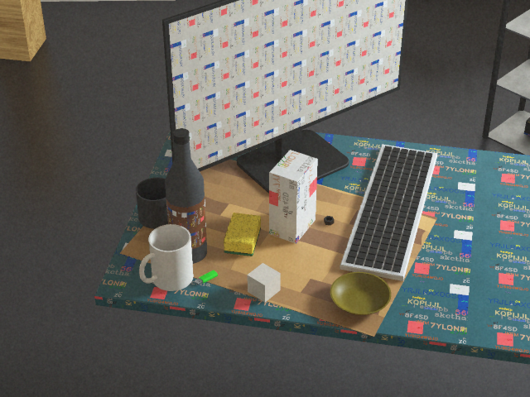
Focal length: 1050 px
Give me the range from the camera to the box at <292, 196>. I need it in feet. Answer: 6.9
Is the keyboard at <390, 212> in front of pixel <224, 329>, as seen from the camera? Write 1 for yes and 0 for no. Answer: 1
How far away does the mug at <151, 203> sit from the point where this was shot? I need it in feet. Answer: 7.2
